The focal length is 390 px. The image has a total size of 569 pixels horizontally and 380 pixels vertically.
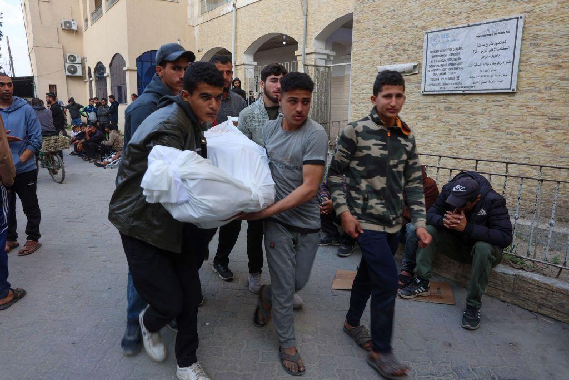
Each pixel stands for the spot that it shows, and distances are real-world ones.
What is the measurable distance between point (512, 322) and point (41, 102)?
1083 cm

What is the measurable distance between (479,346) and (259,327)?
169 cm

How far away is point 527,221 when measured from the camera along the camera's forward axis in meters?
5.20

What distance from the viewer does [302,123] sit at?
2646 mm

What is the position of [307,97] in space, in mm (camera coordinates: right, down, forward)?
(151, -602, 2559)

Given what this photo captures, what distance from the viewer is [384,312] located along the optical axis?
8.39ft

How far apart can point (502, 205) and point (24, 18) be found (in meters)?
38.1

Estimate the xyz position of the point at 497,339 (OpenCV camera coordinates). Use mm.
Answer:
(1667, 1172, 3072)

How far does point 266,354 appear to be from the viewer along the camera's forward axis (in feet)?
9.24

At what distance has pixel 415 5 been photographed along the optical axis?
6.59 m

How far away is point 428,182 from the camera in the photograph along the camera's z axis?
4121 millimetres

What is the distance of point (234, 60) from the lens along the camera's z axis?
49.0 ft

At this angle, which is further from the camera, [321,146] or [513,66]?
[513,66]

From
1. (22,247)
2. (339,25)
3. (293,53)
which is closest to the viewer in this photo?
(22,247)

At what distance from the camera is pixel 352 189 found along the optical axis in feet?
8.88

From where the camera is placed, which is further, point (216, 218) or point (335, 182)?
point (335, 182)

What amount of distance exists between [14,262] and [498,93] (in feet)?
21.9

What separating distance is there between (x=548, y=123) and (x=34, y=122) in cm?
652

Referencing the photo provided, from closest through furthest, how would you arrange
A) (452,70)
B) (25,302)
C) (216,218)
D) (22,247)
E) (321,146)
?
(216,218) → (321,146) → (25,302) → (22,247) → (452,70)

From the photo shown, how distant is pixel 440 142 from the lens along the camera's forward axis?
6516 mm

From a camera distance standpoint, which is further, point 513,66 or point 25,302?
point 513,66

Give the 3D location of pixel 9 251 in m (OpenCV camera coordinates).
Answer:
(-3.25, 0.72, 4.62)

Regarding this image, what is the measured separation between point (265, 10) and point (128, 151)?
12429mm
